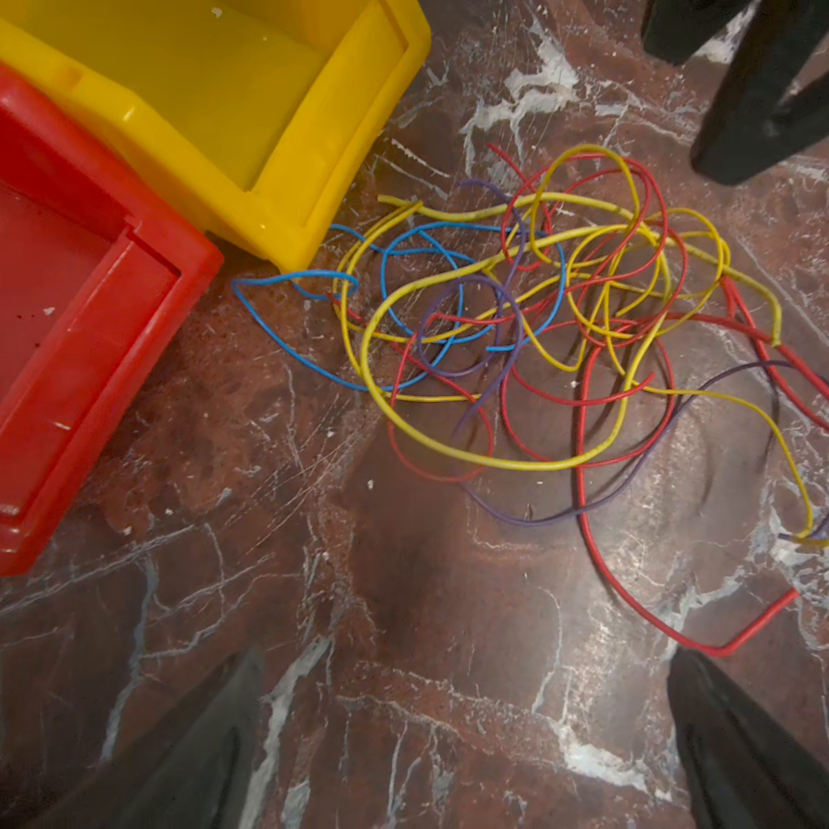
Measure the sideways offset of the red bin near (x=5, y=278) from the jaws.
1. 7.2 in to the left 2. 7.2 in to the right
1

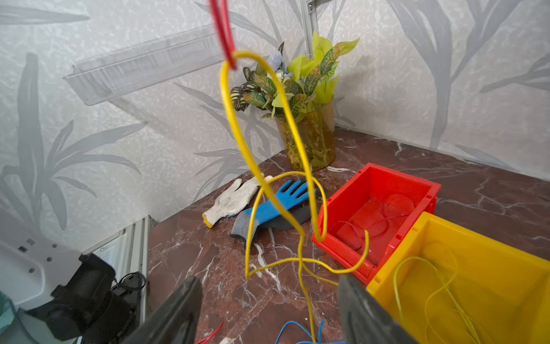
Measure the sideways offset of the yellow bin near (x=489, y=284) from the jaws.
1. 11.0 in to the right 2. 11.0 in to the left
1

